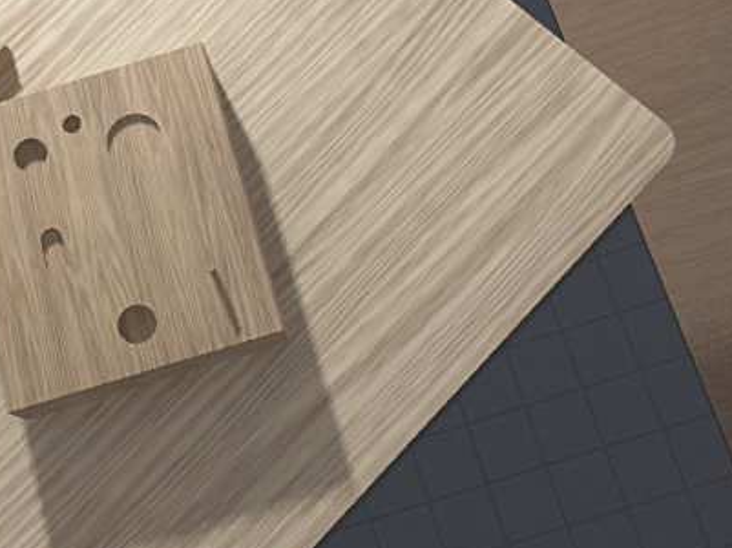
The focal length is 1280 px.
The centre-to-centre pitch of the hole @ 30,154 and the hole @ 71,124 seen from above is 0.033 metres.
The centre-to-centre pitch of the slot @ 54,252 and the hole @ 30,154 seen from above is 0.067 metres.
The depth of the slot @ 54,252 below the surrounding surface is 0.004 metres.
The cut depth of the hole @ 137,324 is 0.010 metres.
